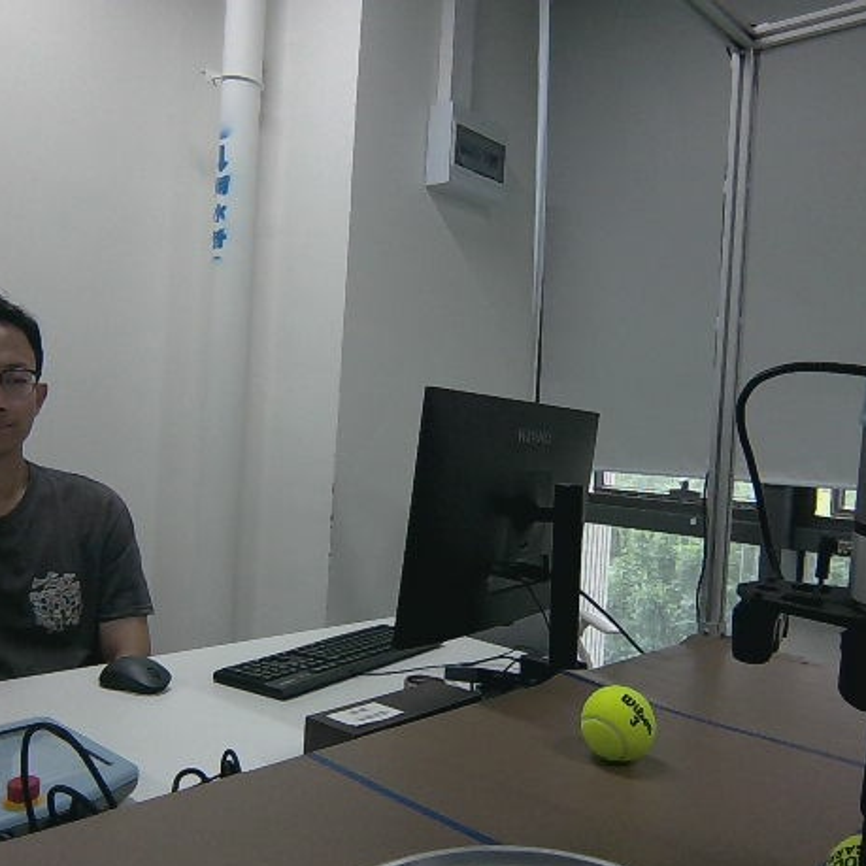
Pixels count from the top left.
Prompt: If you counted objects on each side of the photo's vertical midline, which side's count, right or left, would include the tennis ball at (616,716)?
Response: right

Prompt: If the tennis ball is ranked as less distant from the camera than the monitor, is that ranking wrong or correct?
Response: correct

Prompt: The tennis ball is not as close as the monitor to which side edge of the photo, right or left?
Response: left

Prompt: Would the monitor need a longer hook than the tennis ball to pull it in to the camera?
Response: yes

